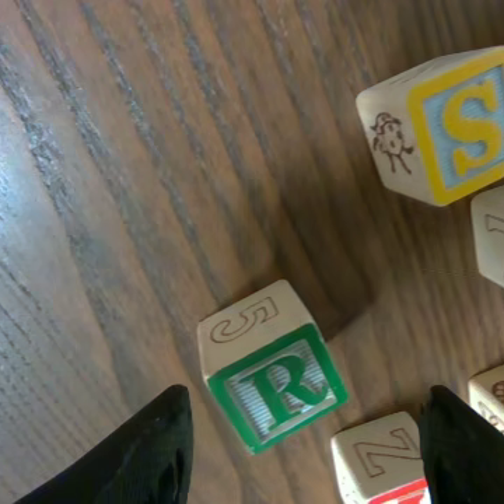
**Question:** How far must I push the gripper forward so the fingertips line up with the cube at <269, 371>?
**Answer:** 17 mm

